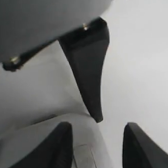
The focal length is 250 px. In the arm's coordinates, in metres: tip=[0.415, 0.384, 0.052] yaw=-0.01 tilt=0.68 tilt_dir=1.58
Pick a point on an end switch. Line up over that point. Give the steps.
End switch: at (85, 160)
Where the gripper would land: (96, 156)
Error right in the image ≈ -0.007 m
Error up in the image ≈ -0.002 m
Image right, in the arm's axes = (cos(yaw), sin(yaw)) = (cos(-0.01), sin(-0.01)) = (1.000, -0.010)
Image up, in the arm's axes = (-sin(yaw), cos(yaw)) = (0.010, 1.000)
Move = error right × image right + error up × image up = -0.007 × (1.000, -0.010) + (-0.002) × (0.010, 1.000) = (-0.007, -0.002) m
Goal = tip + move = (0.415, 0.384) + (-0.007, -0.002) = (0.408, 0.382) m
Length of the move = √((-0.007)² + (-0.002)²) = 0.007 m
Already lined up (within 0.02 m)? 0.007 < 0.02, so yes
